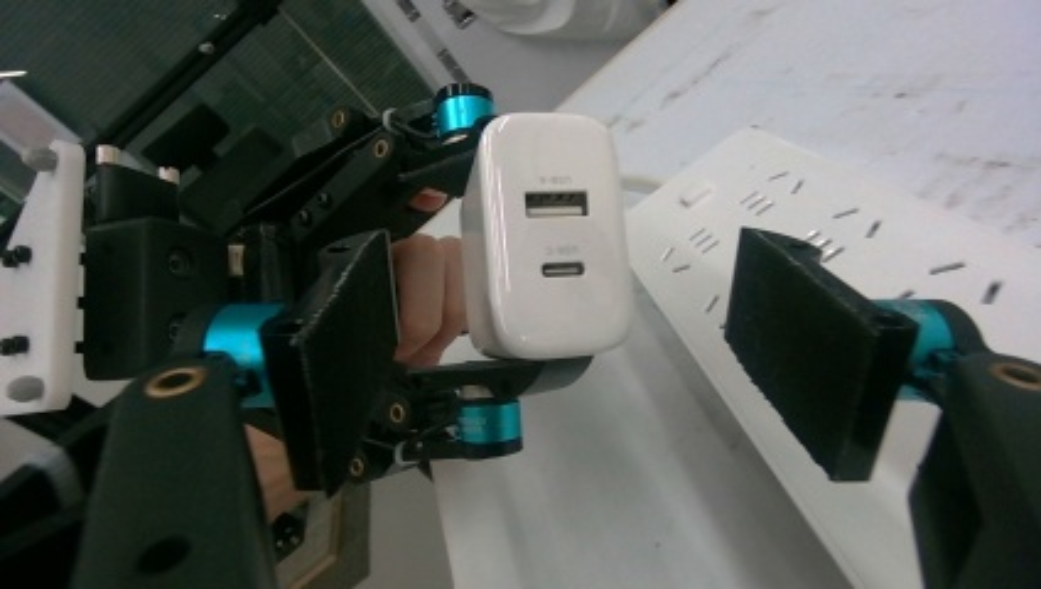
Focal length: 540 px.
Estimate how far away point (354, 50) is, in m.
2.720
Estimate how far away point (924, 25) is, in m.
0.278
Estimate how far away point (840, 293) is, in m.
0.076
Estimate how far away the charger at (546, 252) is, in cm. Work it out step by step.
True size ~ 4.7 cm
Edge pixels: (540, 114), (552, 360)
Apparent size = sqrt((552 - 540)**2 + (360 - 114)**2) = 246 px
Depth = focal length * true size / apparent size = 540 * 4.7 / 246 = 10.3 cm
